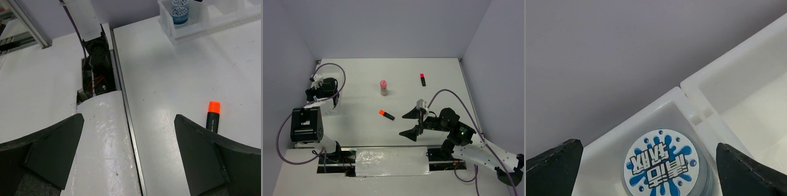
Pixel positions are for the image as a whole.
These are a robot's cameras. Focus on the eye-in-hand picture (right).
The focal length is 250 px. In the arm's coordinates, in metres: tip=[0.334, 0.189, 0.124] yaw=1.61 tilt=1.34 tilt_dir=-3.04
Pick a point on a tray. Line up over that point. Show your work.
Tray: pixel (772, 99)
Where the gripper would land: (664, 166)
Offset right in the picture ≈ 0.097 m
Offset up in the picture ≈ 0.080 m
Picture right, in the arm's axes = (cos(yaw), sin(yaw)) = (cos(1.61), sin(1.61)) = (-0.039, 0.999)
Picture up, in the arm's axes = (-sin(yaw), cos(yaw)) = (-0.999, -0.039)
Move = offset right * picture right + offset up * picture up = 0.097 * (-0.039, 0.999) + 0.080 * (-0.999, -0.039) = (-0.084, 0.094) m
New position = tip + move = (0.334, 0.189) + (-0.084, 0.094) = (0.250, 0.283) m
Distance to move = sqrt((-0.084)^2 + 0.094^2) = 0.126 m
Already lined up (within 0.02 m)? 0.126 >= 0.02, so no
